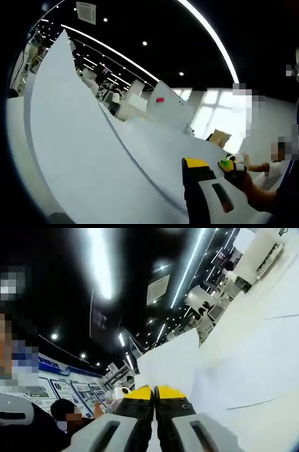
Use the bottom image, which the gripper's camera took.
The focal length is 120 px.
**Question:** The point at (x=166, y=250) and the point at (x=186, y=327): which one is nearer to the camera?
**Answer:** I'd say the point at (x=166, y=250).

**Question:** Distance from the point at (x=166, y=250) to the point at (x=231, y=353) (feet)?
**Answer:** 10.6 ft

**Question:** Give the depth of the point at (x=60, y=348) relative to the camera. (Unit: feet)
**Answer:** Approximately 7.9 ft.

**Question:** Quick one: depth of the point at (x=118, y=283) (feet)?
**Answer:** Approximately 7.9 ft.

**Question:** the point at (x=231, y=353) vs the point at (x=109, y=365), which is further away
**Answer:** My answer is the point at (x=109, y=365).

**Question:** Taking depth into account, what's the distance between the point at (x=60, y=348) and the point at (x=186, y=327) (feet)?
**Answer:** It comes to 15.7 ft.

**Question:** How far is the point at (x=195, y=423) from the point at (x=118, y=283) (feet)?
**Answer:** My estimate is 9.3 ft.

